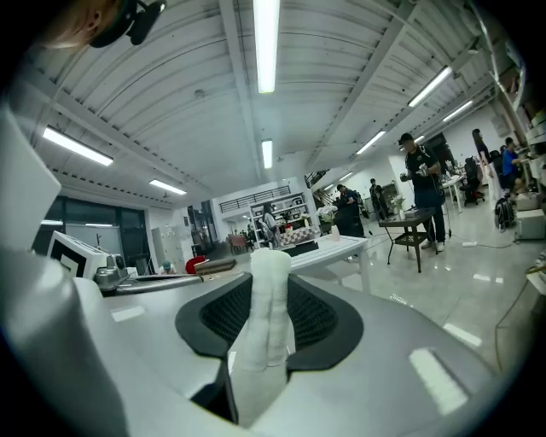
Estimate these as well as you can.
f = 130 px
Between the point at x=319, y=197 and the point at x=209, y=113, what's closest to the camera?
point at x=209, y=113

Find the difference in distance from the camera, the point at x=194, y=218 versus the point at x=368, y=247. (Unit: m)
2.50

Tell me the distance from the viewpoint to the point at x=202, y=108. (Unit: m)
1.42

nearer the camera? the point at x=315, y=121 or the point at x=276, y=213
point at x=315, y=121

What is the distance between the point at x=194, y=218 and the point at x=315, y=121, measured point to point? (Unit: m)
5.38

